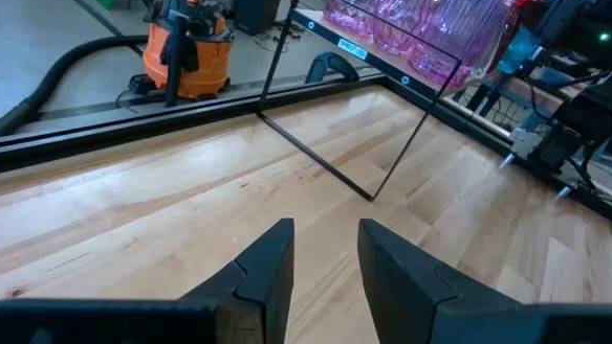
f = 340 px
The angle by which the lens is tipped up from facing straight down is 56°.
